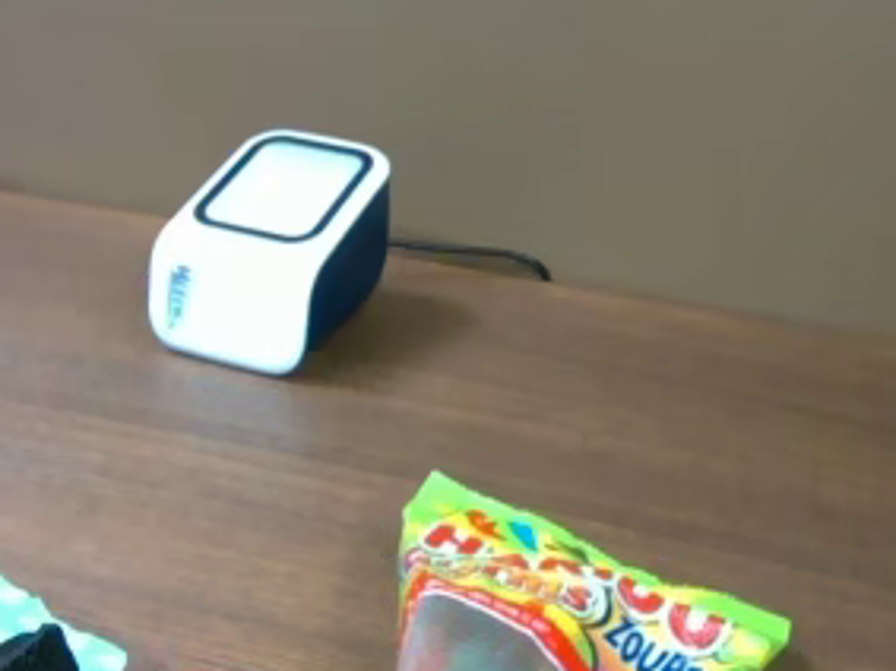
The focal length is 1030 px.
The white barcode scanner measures 10.9 cm across.
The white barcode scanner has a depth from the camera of 49.5 cm.
